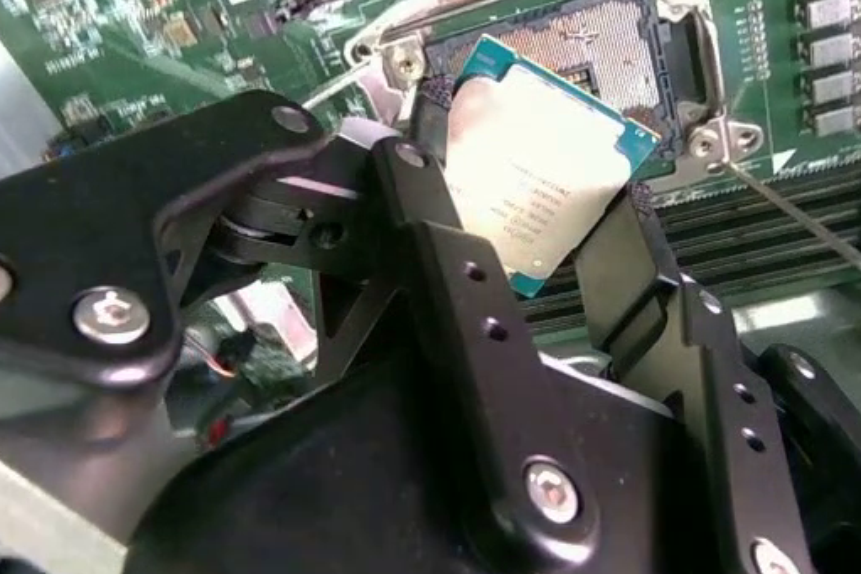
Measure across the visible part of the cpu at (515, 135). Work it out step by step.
Physical size ≈ 4.6 cm
Edge pixels: (460, 76), (595, 221)
Apparent size = √((595 − 460)² + (221 − 76)²) = 198 px
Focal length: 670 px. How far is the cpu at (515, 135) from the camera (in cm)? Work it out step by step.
Distance = focal length × physical size / apparent size = 670 × 4.6 / 198 = 15.6 cm
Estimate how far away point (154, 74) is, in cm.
18.6
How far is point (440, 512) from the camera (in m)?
0.062
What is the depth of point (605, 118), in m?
0.143
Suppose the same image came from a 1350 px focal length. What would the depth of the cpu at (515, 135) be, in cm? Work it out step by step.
Distance = focal length × physical size / apparent size = 1350 × 4.6 / 198 = 31.4 cm
